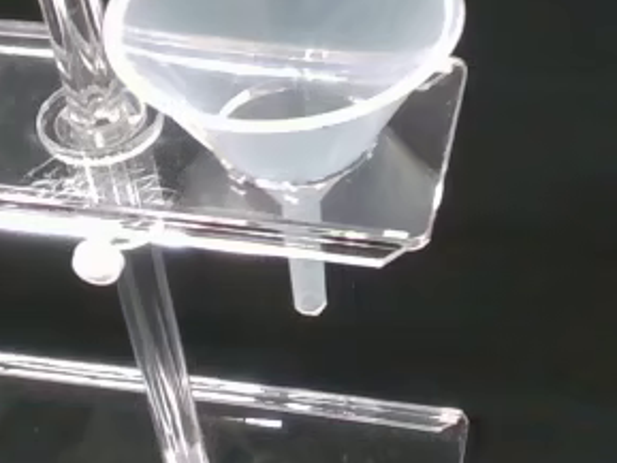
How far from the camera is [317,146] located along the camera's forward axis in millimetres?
311

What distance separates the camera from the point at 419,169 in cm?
33.5

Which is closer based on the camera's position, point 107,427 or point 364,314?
point 107,427

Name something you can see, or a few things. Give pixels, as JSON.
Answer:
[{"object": "clear plastic funnel", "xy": [278, 56]}]

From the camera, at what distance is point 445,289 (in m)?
0.56

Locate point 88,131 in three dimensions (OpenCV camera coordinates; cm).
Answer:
(-6.0, -2.8, 35.8)

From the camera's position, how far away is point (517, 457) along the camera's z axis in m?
0.49

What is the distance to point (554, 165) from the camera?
609mm

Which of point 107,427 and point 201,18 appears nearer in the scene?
point 201,18

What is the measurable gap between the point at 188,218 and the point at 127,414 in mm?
202

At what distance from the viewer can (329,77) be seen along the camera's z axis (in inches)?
13.73

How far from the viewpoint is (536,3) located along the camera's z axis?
0.70 metres

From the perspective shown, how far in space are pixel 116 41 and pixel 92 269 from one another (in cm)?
7.3

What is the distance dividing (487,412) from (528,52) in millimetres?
236

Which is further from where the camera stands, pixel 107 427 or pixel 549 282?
pixel 549 282

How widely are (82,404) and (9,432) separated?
0.097ft

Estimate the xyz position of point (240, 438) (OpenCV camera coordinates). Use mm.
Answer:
(-26, 80, 505)

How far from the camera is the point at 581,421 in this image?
50.2 centimetres
